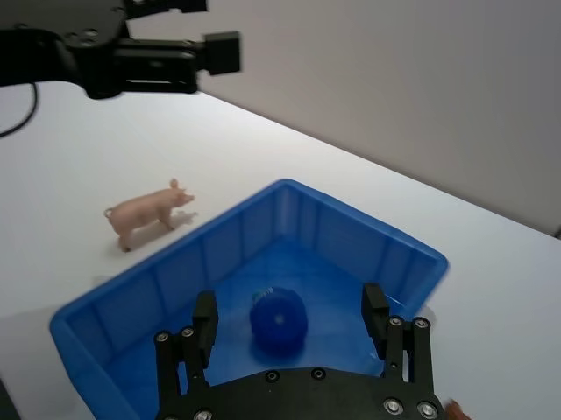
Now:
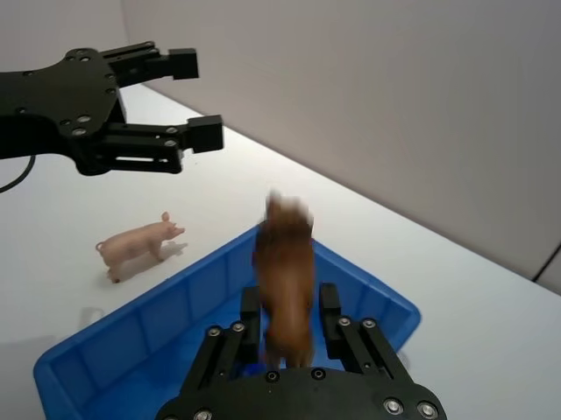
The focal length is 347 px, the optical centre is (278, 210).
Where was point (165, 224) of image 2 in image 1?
[174, 190]
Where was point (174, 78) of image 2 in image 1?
[182, 11]
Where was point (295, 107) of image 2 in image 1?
[300, 73]
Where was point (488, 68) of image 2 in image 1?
[507, 11]
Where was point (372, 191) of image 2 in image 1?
[384, 155]
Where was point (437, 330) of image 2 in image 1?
[461, 285]
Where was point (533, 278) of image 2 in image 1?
[555, 234]
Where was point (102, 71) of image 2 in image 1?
out of view
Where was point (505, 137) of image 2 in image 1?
[525, 85]
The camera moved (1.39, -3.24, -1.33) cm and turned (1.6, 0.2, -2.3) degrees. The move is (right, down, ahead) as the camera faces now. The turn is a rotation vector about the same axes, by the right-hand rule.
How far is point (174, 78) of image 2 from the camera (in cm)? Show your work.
In image 1: (182, 11)
Lens distortion: small
With the camera's turn undone = (182, 11) rotated by (-1.6, -0.2, 2.3) degrees = (190, 20)
Disparity in y = 20 − 78 = -58 px
Pixels from centre = 20 − 210 = -190 px
Depth = (focal length × move down − pixels from centre × move ahead) / disparity = (347 × (-3.24) − (-190) × (-1.33)) / (-58) = (-1124.28 − 252.7) / (-58) = -1376.98 / (-58) = 23.7 cm
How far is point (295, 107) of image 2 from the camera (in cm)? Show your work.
In image 1: (300, 73)
Lens distortion: small
With the camera's turn undone = (300, 73) rotated by (-1.6, -0.2, 2.3) degrees = (304, 85)
Disparity in y = 85 − 107 = -22 px
Pixels from centre = 85 − 210 = -125 px
Depth = (focal length × move down − pixels from centre × move ahead) / disparity = (347 × (-3.24) − (-125) × (-1.33)) / (-22) = (-1124.28 − 166.25) / (-22) = -1290.53 / (-22) = 58.7 cm
